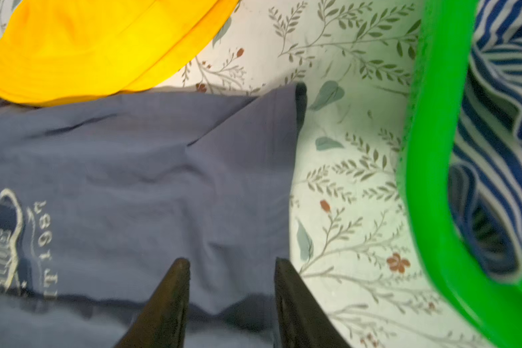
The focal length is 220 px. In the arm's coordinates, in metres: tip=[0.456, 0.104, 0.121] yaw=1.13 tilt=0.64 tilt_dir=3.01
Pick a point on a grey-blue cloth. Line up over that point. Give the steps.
Grey-blue cloth: at (64, 200)
Where the gripper would land: (259, 225)
Gap right in the picture ~ -0.214 m
Gap up in the picture ~ 0.015 m
Picture right, in the arm's axes = (cos(yaw), sin(yaw)) = (cos(1.13), sin(1.13)) = (0.427, 0.904)
Picture up, in the arm's axes = (-sin(yaw), cos(yaw)) = (-0.904, 0.427)
Move = gap right * picture right + gap up * picture up = -0.214 * (0.427, 0.904) + 0.015 * (-0.904, 0.427) = (-0.105, -0.187) m
Target = tip + move = (0.456, 0.104) + (-0.105, -0.187) = (0.351, -0.083) m
Length of the move = sqrt((-0.105)**2 + (-0.187)**2) = 0.214 m
Lined up before moving (within 0.02 m)? 0.214 >= 0.02, so no
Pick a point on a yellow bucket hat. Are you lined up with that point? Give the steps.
Yellow bucket hat: at (119, 13)
Where the gripper would land: (259, 225)
Gap right in the picture ~ -0.135 m
Gap up in the picture ~ 0.190 m
Picture right, in the arm's axes = (cos(yaw), sin(yaw)) = (cos(1.13), sin(1.13)) = (0.427, 0.904)
Picture up, in the arm's axes = (-sin(yaw), cos(yaw)) = (-0.904, 0.427)
Move = gap right * picture right + gap up * picture up = -0.135 * (0.427, 0.904) + 0.190 * (-0.904, 0.427) = (-0.229, -0.041) m
Target = tip + move = (0.456, 0.104) + (-0.229, -0.041) = (0.227, 0.063) m
Length of the move = sqrt((-0.229)**2 + (-0.041)**2) = 0.233 m
Lined up (within 0.02 m)? 0.233 >= 0.02, so no
